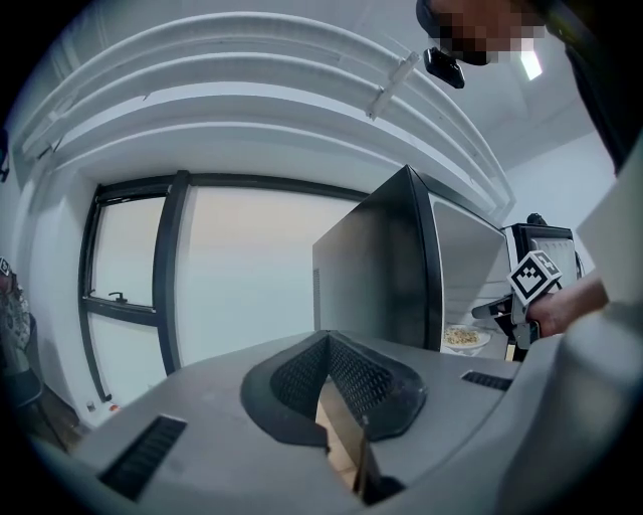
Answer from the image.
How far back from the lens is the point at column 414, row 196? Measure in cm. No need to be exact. 11 cm.
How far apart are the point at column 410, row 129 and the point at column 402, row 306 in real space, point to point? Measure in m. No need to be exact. 1.12 m.
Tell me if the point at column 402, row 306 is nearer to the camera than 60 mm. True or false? False.
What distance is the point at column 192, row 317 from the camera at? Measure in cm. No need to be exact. 67 cm.
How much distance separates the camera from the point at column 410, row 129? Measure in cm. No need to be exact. 70 cm.
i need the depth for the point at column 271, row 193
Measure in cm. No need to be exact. 93 cm.
